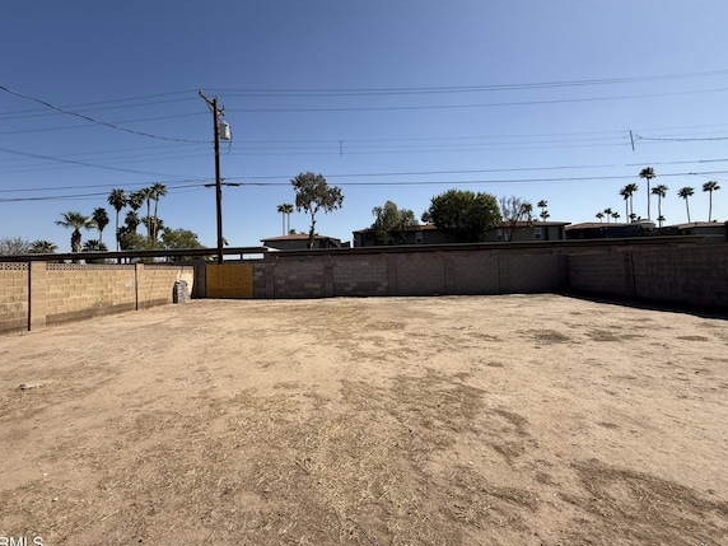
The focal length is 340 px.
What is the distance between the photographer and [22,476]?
3028mm

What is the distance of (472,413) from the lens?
4.46 m

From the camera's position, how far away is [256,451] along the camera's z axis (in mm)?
3522

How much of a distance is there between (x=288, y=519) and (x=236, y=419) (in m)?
1.98

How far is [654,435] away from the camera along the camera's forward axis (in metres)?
3.91

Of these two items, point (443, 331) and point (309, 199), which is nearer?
point (443, 331)

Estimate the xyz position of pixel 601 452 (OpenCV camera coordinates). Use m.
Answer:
(2.35, 1.79, 3.56)

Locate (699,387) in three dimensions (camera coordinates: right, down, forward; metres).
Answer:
(4.99, 1.71, 5.38)

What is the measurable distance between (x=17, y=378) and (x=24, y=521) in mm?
5043

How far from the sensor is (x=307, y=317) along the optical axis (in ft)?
43.7

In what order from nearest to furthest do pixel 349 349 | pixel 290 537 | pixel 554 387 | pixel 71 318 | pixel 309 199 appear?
pixel 290 537, pixel 554 387, pixel 349 349, pixel 71 318, pixel 309 199

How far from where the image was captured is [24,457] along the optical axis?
335 cm

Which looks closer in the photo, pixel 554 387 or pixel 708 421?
pixel 708 421

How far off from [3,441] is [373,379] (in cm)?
470

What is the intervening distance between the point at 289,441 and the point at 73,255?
34752mm

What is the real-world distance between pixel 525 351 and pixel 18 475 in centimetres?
802

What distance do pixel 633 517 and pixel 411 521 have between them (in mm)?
1637

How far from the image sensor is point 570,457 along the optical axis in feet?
11.3

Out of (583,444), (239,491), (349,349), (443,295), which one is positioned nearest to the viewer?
(239,491)

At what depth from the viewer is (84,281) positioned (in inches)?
518

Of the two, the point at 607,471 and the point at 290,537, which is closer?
the point at 290,537

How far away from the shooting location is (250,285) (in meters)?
22.5

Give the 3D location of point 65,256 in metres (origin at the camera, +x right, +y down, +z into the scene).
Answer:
(-26.30, -1.44, 28.68)
